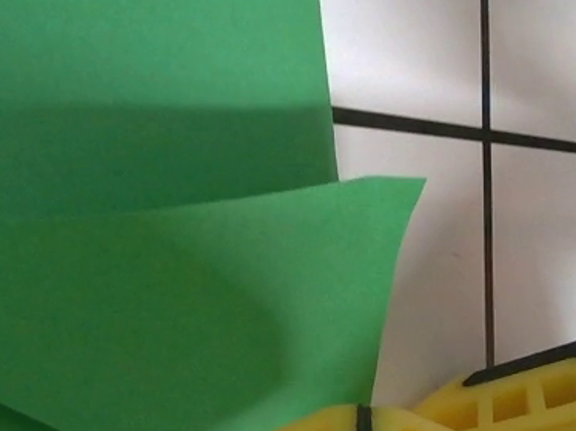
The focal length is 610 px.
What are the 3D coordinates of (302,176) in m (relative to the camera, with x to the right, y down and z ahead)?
(0.003, -0.008, 0.126)

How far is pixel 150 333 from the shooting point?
0.350ft

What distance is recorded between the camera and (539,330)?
0.18 metres

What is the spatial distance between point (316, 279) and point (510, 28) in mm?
101

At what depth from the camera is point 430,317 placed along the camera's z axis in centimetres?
15.0

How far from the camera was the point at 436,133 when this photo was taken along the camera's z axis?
0.499 ft

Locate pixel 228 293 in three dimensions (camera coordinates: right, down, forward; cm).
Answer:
(-1.1, 1.5, 11.6)

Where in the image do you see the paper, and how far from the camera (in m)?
(97, 150), 0.102 m

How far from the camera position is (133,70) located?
10.6cm

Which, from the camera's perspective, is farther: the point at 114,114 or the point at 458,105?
the point at 458,105

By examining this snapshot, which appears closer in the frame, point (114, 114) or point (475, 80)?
point (114, 114)

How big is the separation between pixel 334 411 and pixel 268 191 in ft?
0.16

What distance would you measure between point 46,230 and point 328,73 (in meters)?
0.07

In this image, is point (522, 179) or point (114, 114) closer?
point (114, 114)

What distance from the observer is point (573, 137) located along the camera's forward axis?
194 mm

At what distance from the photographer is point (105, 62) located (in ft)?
0.34

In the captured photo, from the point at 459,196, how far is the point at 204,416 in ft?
0.28

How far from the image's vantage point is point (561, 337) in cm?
18.8
